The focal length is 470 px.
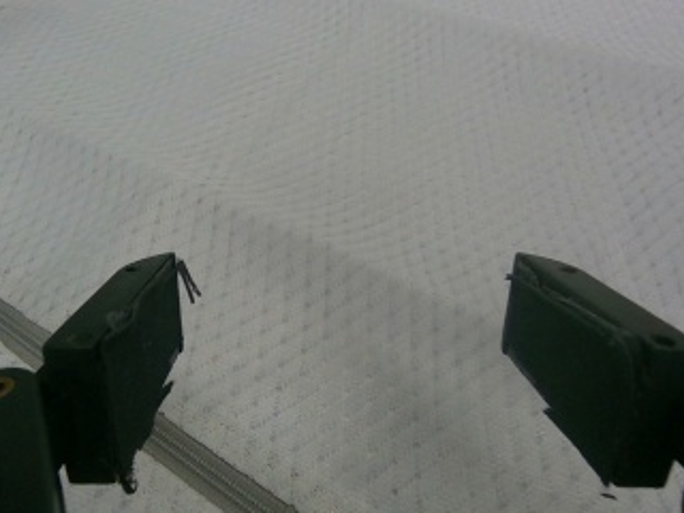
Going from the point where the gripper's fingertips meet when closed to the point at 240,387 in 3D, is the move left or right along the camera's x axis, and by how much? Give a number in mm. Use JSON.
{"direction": "left", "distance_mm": 30}

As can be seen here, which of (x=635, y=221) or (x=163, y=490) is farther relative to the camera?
(x=635, y=221)

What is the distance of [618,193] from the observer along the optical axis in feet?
0.620

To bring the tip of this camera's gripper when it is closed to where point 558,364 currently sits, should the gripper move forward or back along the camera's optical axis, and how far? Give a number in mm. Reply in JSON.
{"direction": "back", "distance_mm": 29}

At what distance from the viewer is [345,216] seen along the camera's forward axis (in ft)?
0.578

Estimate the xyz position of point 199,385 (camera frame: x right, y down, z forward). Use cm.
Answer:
(-4.4, 4.0, 13.9)

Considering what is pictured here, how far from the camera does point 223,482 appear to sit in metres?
0.125

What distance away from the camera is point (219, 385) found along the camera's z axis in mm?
140

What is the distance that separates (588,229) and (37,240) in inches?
8.06

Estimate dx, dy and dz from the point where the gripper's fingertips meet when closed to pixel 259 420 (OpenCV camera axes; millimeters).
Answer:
(-23, 42, 22)

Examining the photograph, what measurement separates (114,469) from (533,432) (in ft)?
0.381

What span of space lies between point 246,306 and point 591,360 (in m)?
0.105

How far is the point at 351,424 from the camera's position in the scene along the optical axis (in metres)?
0.137

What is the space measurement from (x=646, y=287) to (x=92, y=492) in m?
0.182

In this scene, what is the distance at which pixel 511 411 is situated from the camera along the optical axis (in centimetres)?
14.2

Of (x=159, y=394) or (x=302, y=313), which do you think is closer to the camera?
(x=159, y=394)

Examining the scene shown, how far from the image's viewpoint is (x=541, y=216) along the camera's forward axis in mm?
182

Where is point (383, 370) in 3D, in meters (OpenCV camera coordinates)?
(0.013, 0.036, 0.146)

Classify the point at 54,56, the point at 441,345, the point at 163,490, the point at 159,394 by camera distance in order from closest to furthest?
the point at 159,394 → the point at 163,490 → the point at 441,345 → the point at 54,56

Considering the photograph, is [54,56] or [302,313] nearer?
[302,313]

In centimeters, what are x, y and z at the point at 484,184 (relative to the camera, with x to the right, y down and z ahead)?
(5.5, -2.8, 18.9)

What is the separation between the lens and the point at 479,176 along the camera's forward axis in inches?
7.53

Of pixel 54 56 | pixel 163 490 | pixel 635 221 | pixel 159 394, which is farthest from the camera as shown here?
pixel 54 56

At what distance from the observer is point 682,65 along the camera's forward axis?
0.229m

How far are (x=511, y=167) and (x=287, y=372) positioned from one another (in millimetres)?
123

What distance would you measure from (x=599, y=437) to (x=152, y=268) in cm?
8.2

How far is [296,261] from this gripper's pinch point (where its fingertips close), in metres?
0.055
